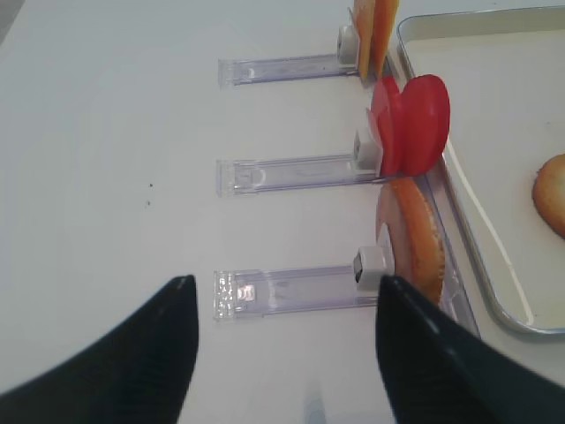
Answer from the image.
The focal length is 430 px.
- What distance is the point at (63,321) from the camera at in mm?
- 327 mm
- For this image, determine the depth of the point at (423,281). [mm]
- 247 mm
- The point at (478,329) nearer to the lens than the point at (372,51)? Answer yes or no.
- yes
- In this image, which is closer: the point at (435,326) or the point at (550,92)?
- the point at (435,326)
- How far off is the point at (480,326) from whoever took this picture in mm?
- 314 mm
- How far would I have to move to get from the point at (63,321) to the point at (480,326) in a straight line in mm?
- 307 mm
